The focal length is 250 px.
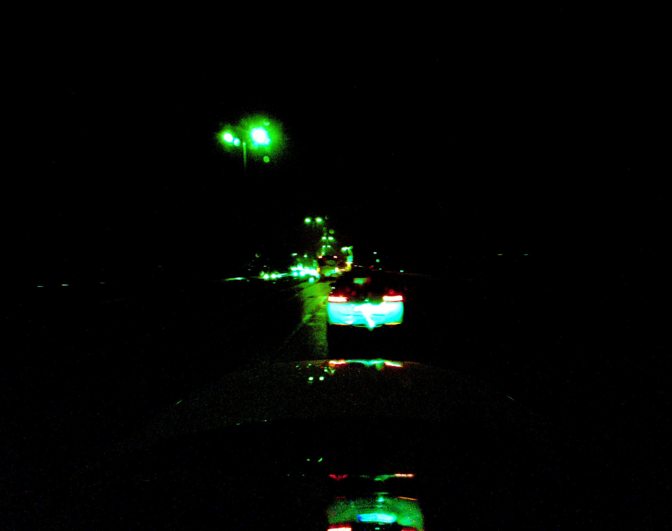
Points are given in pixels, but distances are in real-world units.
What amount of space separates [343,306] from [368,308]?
19.6 inches

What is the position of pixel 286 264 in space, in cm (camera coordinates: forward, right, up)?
(6932, -1495, -1)

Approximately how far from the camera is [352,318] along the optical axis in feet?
16.8

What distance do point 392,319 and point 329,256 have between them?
26.7m

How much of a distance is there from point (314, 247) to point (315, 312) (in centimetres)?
3751

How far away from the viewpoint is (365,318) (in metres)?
5.07

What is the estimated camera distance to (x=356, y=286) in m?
5.19

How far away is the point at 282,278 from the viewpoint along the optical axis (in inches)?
907

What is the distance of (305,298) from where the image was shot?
12.6 metres

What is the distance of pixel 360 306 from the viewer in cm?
513

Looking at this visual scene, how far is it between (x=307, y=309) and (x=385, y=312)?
4592 mm

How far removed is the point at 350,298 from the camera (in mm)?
5178

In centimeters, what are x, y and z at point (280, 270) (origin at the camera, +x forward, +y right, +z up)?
(6921, -1646, -172)

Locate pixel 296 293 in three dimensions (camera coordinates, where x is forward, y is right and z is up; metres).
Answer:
(14.83, -2.61, -1.74)

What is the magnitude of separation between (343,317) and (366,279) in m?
0.91

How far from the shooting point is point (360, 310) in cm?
510

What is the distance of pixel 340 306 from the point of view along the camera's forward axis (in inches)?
205
